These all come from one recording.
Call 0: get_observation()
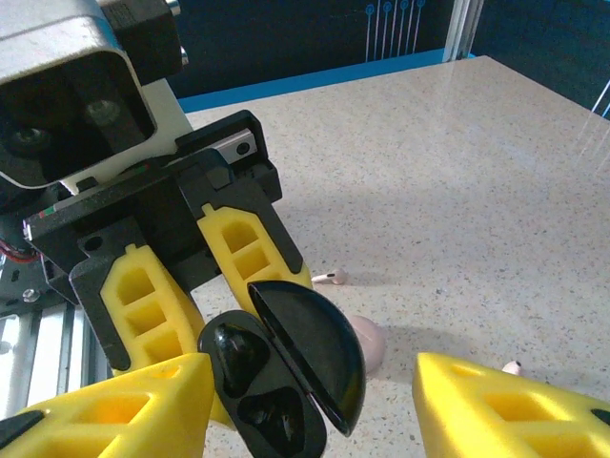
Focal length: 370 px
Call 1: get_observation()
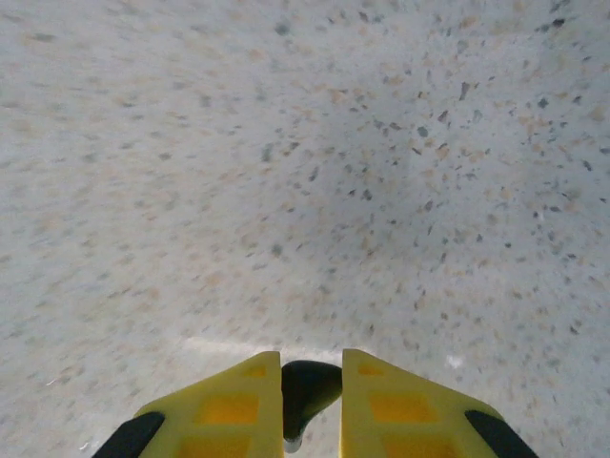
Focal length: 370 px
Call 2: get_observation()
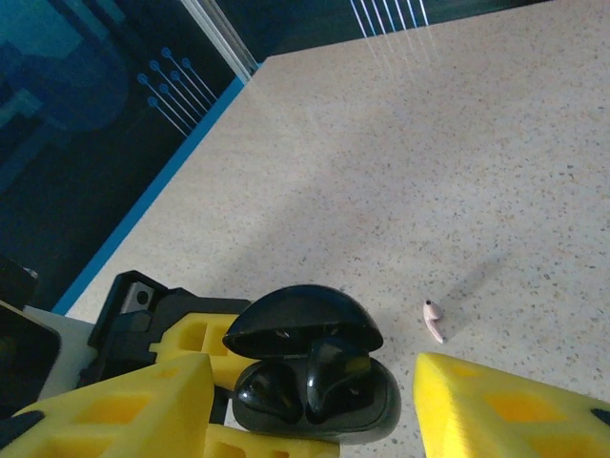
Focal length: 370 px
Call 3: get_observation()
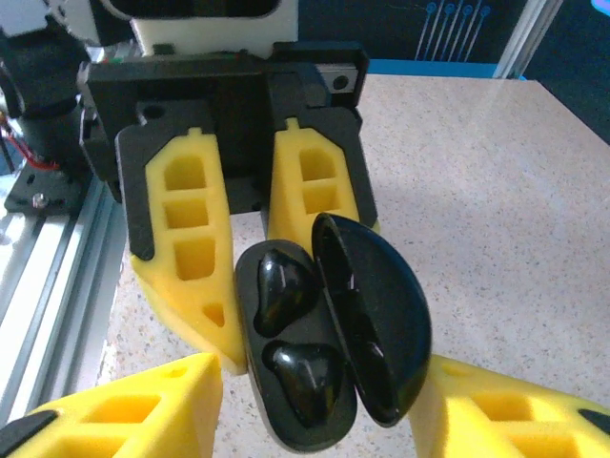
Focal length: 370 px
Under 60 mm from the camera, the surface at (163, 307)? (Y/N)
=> N
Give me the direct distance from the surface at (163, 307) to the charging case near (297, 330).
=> 34 mm
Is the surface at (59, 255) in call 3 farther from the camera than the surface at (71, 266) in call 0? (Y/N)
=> Y
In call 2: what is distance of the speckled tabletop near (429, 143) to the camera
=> 408 mm
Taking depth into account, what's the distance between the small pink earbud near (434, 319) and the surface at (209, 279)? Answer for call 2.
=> 284 mm
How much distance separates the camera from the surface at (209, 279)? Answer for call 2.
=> 468 mm
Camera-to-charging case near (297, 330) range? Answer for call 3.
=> 85 mm
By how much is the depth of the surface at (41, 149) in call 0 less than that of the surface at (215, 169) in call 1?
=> 25 mm
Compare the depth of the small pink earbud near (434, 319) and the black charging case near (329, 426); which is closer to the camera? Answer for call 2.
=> the black charging case
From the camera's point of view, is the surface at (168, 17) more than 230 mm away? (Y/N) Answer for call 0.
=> N
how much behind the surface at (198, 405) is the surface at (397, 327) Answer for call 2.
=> 225 mm
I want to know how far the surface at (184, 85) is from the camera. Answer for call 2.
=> 767 mm
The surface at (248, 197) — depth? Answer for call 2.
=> 527 mm
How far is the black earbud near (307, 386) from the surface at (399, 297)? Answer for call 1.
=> 50 mm
